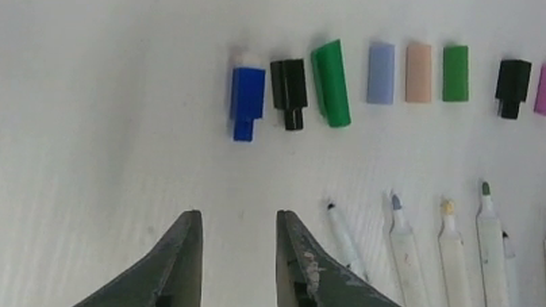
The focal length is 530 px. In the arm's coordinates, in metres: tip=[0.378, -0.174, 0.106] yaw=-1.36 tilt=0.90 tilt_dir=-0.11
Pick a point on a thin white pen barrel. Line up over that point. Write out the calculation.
Thin white pen barrel: pixel (491, 249)
Spot straight below the gripper: (162, 191)
Error right in the image ≈ 0.190 m
Error up in the image ≈ -0.041 m
Image right, in the arm's axes = (cos(yaw), sin(yaw)) = (cos(-1.36), sin(-1.36)) = (0.209, -0.978)
Image up, in the arm's axes = (-sin(yaw), cos(yaw)) = (0.978, 0.209)
Move = error right × image right + error up × image up = 0.190 × (0.209, -0.978) + (-0.041) × (0.978, 0.209) = (0.000, -0.194) m
New position = tip + move = (0.378, -0.174) + (0.000, -0.194) = (0.378, -0.368) m
Distance to move = √(0.000² + (-0.194)²) = 0.194 m
Lined up already (within 0.02 m)? 0.194 ≥ 0.02, so no
